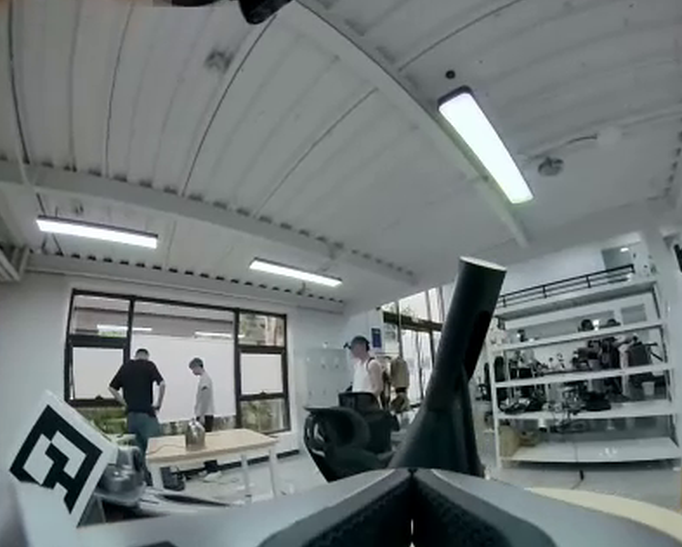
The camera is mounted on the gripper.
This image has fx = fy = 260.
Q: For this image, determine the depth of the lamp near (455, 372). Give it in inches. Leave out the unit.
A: 9.0
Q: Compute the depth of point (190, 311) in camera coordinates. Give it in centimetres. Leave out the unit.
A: 444.7
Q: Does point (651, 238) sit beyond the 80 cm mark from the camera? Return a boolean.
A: true
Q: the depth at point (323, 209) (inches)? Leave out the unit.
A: 113.6
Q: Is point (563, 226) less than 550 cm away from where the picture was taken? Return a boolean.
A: true
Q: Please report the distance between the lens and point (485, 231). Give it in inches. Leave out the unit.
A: 122.3
